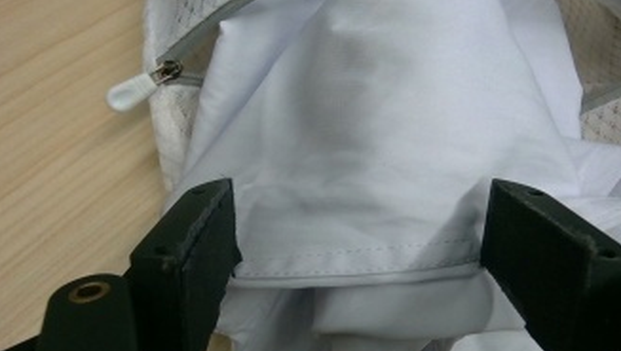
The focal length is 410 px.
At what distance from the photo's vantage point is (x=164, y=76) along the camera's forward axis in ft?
0.578

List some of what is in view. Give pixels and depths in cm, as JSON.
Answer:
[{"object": "white garment", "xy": [378, 114], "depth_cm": 9.9}]

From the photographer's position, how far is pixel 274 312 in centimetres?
11.3

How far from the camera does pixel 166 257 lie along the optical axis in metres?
0.067

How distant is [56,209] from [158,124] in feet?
0.176

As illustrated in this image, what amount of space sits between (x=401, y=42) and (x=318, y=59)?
0.090ft

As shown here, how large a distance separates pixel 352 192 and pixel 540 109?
6.7 cm

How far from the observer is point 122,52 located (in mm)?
207

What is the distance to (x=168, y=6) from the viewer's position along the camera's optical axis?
185 millimetres

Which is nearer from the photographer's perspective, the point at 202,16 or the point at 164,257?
the point at 164,257

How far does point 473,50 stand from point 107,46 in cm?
17.7

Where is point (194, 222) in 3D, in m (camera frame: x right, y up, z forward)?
(-0.021, -0.009, 0.077)

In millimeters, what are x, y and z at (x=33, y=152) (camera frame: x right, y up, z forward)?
(-119, 10, 181)

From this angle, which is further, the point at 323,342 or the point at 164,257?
the point at 323,342

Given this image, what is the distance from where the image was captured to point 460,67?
0.107 m

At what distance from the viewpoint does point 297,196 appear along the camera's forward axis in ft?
0.345

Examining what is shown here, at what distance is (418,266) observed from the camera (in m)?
0.091

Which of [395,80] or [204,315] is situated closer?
[204,315]
